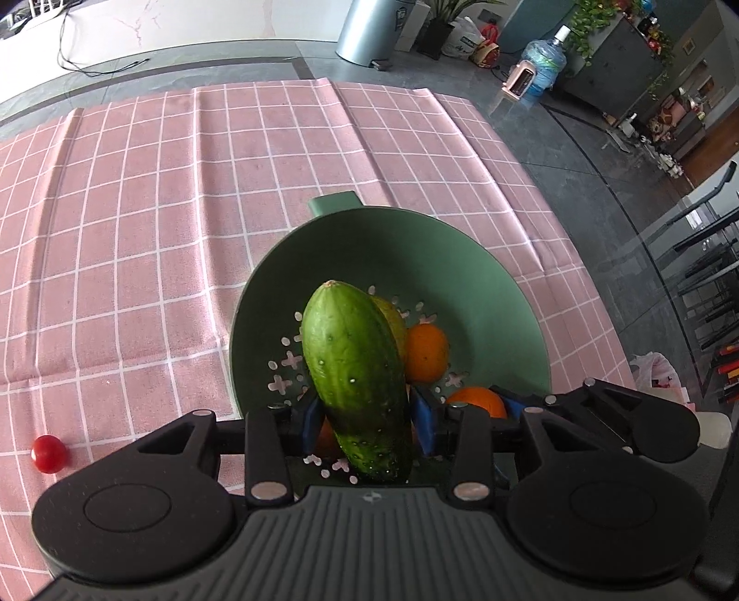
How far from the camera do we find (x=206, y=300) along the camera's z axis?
9.02 inches

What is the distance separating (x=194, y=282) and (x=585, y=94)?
9.760 ft

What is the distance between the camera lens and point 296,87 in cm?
36.6

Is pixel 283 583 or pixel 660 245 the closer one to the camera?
pixel 283 583

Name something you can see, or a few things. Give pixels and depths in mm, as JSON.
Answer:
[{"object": "green bowl", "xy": [485, 278], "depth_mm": 235}, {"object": "cucumber", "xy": [358, 375], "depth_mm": 107}]

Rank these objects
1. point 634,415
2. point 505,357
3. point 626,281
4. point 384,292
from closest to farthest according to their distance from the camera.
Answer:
1. point 634,415
2. point 505,357
3. point 384,292
4. point 626,281

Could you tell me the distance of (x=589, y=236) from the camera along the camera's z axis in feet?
3.955

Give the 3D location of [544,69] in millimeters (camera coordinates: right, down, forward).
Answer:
(1069, -1479, 1541)

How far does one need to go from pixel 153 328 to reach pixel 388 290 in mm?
180

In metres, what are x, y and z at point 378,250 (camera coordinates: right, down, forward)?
(0.005, -0.040, 0.236)

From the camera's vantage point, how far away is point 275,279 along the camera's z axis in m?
0.187

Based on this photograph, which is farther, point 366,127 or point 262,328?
point 366,127

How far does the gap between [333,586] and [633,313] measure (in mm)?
1539

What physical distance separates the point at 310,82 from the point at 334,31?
1244 millimetres

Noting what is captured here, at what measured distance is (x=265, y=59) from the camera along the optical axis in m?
1.028

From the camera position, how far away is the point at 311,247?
20.0 centimetres

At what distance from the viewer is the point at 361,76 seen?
115.1 cm

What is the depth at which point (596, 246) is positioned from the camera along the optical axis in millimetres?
1200
